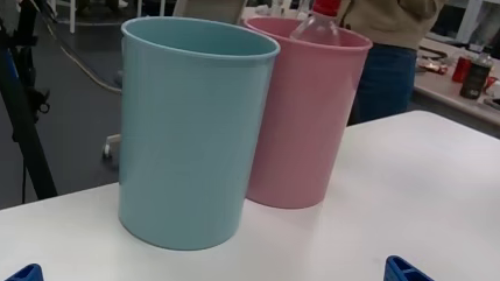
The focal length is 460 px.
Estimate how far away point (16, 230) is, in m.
0.450
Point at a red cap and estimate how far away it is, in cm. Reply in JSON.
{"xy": [324, 6], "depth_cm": 51.6}
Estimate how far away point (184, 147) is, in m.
0.406
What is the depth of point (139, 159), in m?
0.425
